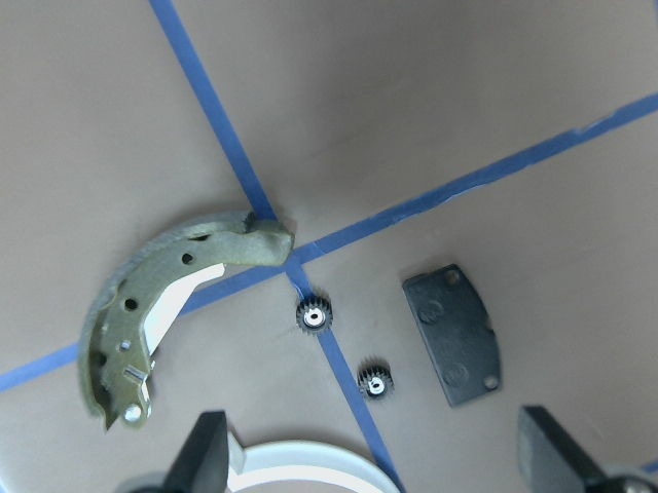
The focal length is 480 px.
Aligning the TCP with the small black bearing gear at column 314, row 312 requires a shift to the left.
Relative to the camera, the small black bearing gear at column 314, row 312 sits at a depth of 0.290m.
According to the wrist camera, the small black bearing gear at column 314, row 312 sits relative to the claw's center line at 0.004m up.
